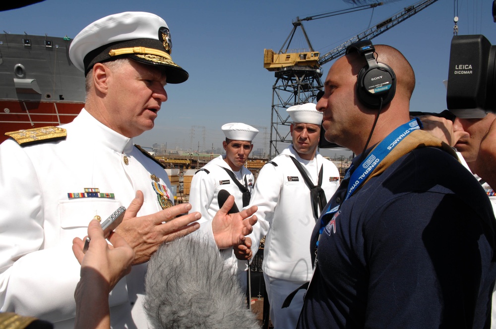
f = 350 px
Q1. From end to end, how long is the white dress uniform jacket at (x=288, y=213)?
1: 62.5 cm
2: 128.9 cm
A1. 1

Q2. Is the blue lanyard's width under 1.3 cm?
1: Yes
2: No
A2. 2

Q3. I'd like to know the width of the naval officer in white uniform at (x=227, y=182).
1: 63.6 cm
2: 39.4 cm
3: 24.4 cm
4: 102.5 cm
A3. 2

